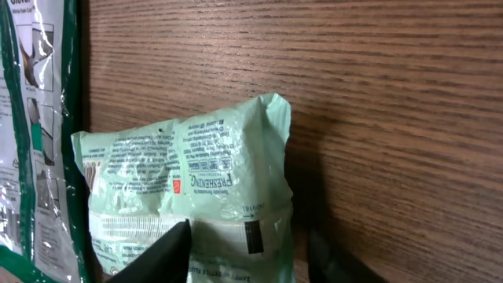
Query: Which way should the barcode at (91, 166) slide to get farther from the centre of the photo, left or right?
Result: Left.
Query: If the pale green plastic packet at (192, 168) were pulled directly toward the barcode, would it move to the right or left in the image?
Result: Left.
